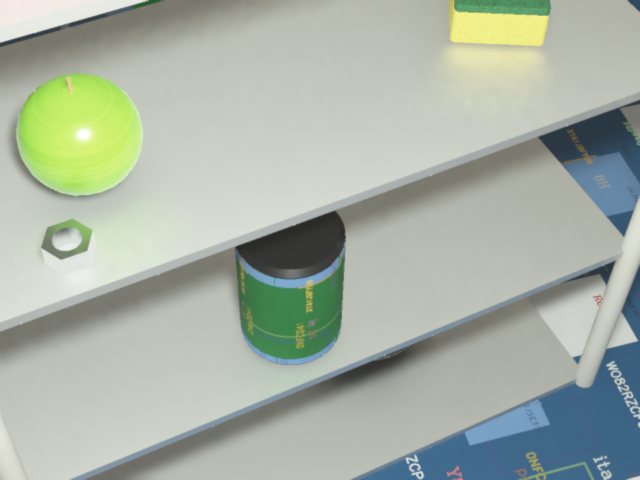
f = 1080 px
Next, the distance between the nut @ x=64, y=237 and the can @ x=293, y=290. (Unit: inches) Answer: roughly 6.5 in
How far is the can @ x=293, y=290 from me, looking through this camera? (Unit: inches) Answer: roughly 27.8 in
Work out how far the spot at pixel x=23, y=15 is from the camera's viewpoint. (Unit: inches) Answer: roughly 17.7 in
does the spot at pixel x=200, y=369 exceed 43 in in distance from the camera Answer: no
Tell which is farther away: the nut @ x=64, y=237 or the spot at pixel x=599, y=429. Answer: the spot at pixel x=599, y=429
